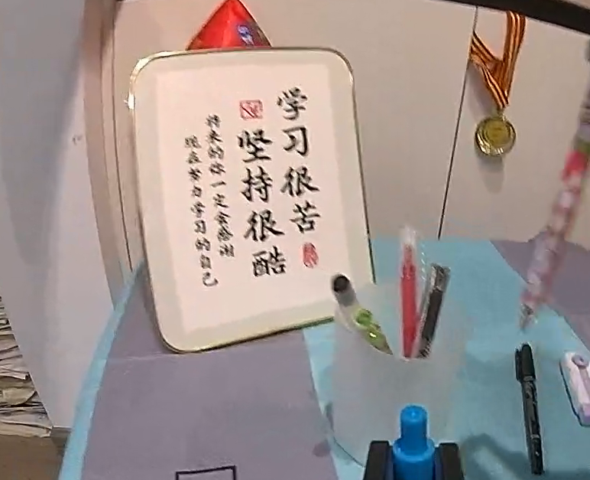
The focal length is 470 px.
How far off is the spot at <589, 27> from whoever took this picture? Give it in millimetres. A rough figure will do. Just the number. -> 616
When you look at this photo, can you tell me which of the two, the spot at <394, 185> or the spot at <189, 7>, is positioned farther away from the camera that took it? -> spot at <394, 185>
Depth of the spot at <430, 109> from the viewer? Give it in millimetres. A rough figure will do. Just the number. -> 671
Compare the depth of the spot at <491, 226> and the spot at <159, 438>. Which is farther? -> spot at <491, 226>
